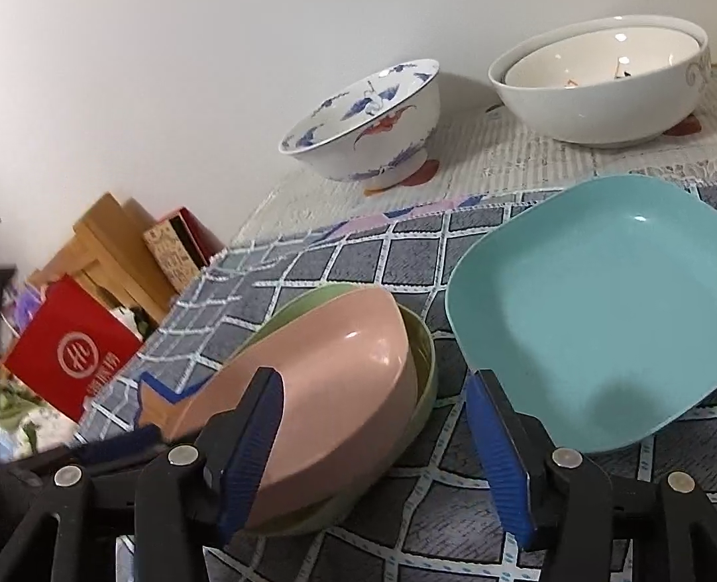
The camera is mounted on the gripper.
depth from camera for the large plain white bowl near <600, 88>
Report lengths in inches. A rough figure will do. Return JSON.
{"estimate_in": 8}

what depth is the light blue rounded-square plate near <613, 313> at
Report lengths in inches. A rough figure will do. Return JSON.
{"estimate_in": 7}

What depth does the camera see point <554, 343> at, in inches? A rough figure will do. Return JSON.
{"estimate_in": 7}

